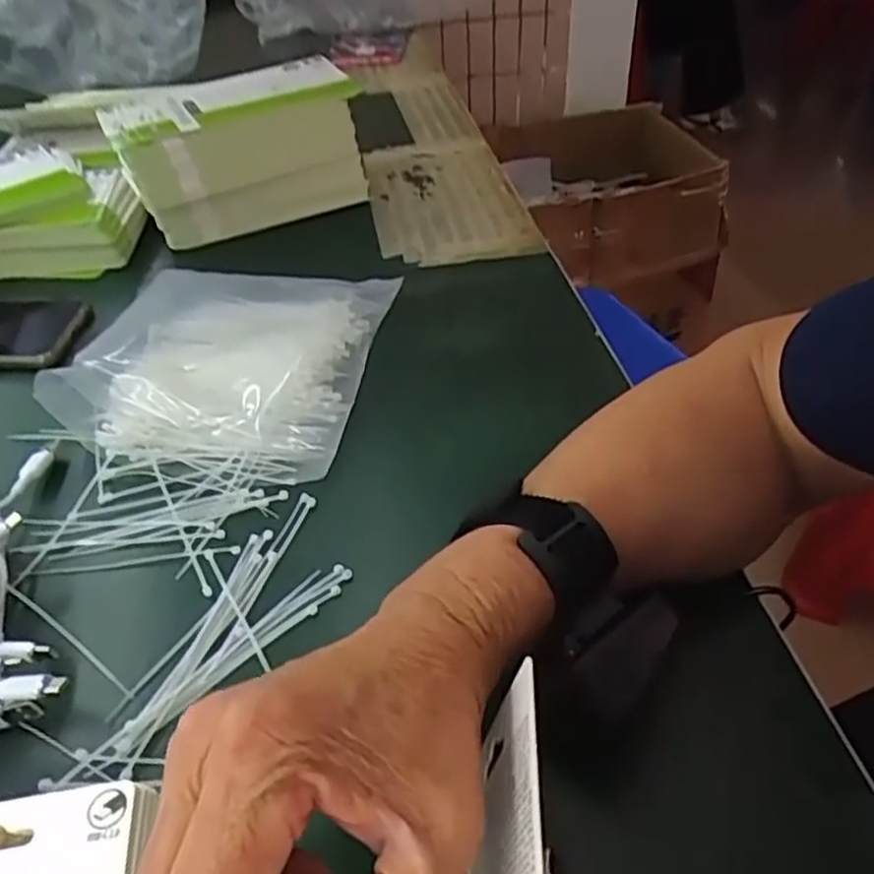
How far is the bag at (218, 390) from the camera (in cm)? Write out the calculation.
Edge pixels: (34, 379), (357, 393)
Real size ≈ 22.0 cm
Apparent size = √((357 − 34)² + (393 − 379)²) = 323 px
Focal length ≈ 760 px
Distance = focal length × real size / apparent size = 760 × 22.0 / 323 = 51.8 cm
